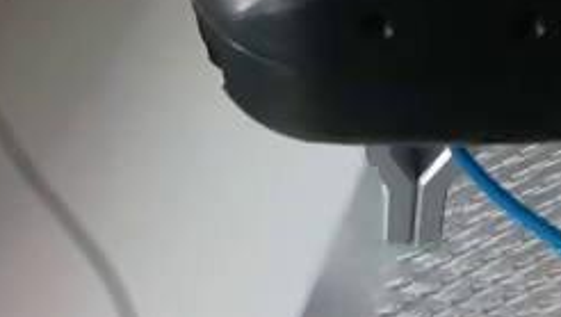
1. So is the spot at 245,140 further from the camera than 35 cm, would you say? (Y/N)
Y.
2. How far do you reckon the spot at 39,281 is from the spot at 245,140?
20.3 cm.
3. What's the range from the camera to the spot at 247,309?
46.6 cm.
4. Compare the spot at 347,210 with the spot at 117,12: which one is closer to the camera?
The spot at 347,210.
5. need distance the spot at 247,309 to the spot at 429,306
12.9 cm.
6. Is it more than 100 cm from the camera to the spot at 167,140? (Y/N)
N.
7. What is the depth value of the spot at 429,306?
40.2 cm.
